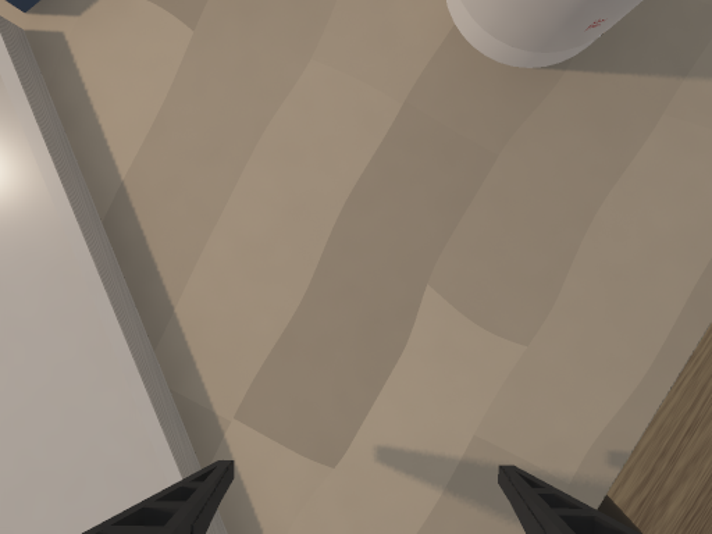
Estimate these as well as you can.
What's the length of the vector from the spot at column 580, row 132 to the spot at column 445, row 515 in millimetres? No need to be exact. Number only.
168
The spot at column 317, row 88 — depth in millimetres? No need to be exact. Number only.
178
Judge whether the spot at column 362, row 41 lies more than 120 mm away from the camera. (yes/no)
Yes
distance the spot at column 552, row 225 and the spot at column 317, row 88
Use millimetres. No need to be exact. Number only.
110
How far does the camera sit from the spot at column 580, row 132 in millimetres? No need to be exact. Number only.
177
